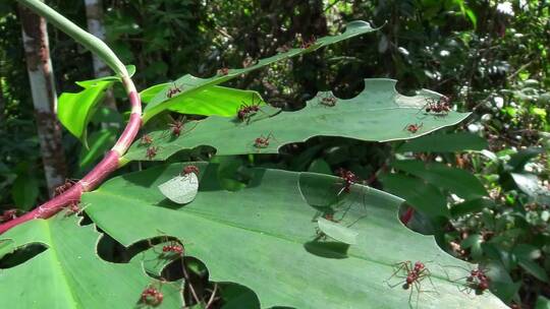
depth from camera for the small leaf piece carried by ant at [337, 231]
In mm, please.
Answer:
Its depth is about 336 mm.
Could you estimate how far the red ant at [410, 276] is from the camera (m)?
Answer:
About 0.315 m.
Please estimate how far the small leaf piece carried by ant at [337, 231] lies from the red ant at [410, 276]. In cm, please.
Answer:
Close to 3.6 cm.
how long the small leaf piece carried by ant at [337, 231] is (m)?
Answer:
It's about 0.017 m long.
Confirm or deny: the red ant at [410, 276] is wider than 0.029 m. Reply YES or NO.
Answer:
NO
